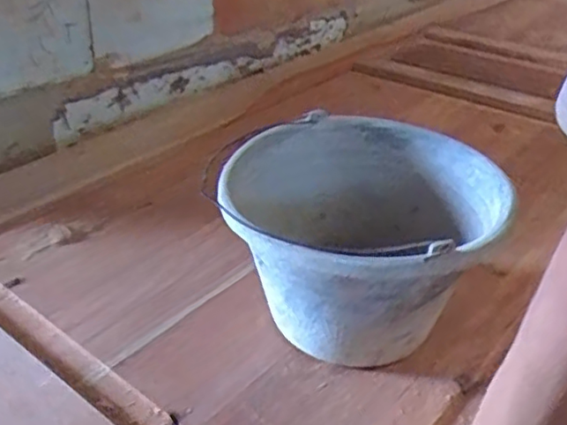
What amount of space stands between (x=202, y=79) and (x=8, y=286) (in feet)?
2.67

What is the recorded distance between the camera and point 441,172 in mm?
636

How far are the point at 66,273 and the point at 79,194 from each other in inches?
7.43

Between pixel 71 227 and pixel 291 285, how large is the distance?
1.229 ft

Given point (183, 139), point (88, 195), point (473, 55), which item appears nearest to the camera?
point (88, 195)

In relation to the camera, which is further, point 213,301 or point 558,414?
point 213,301

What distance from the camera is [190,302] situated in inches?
26.04

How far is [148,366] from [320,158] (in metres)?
0.27

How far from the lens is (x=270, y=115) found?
45.48 inches

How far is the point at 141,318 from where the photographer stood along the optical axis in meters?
0.64

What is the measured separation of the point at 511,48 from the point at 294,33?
573mm

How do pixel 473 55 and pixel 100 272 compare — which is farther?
pixel 473 55

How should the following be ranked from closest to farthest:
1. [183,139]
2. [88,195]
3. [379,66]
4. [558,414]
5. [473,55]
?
[558,414]
[88,195]
[183,139]
[379,66]
[473,55]

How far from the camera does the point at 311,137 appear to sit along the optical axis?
64.2cm

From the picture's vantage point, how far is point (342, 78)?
1.26 m

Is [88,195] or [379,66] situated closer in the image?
[88,195]

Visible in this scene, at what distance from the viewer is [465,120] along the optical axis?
1144mm

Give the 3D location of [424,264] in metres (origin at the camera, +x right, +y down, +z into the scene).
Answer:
(0.104, 0.038, 0.461)

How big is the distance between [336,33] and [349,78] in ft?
1.80

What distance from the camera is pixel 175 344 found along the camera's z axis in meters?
0.61

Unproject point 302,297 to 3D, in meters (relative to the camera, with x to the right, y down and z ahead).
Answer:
(0.016, 0.072, 0.527)

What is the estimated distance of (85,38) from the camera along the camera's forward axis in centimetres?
117.0

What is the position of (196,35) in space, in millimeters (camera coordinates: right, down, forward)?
(-193, -392, 1382)
